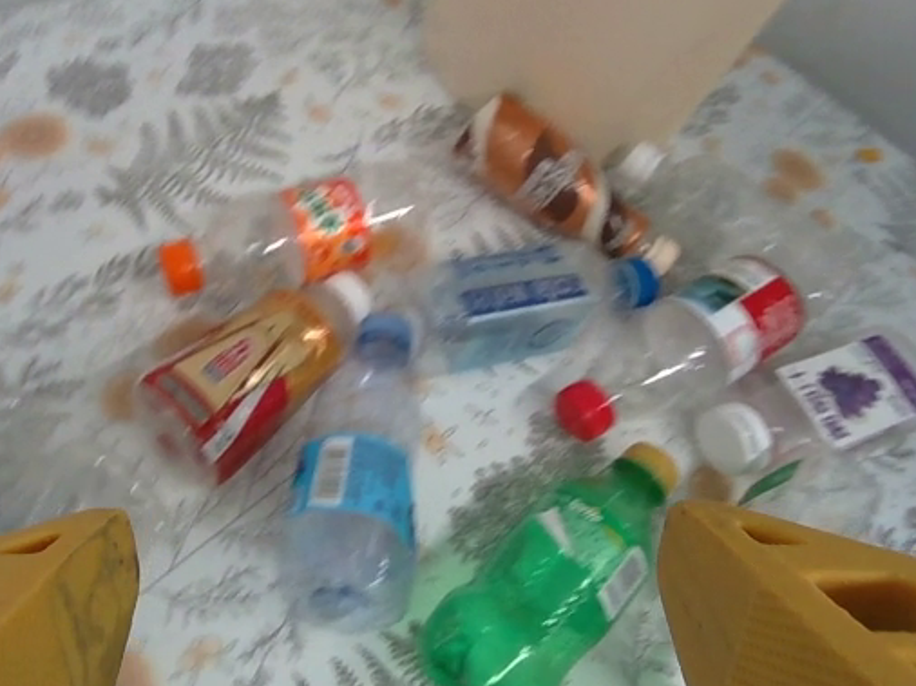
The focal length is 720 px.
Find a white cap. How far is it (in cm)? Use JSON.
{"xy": [735, 438], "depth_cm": 39.1}
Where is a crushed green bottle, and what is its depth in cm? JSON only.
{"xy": [502, 641], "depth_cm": 29.7}
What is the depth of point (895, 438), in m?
0.435
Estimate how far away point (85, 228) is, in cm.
43.6
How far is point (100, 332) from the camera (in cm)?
40.0
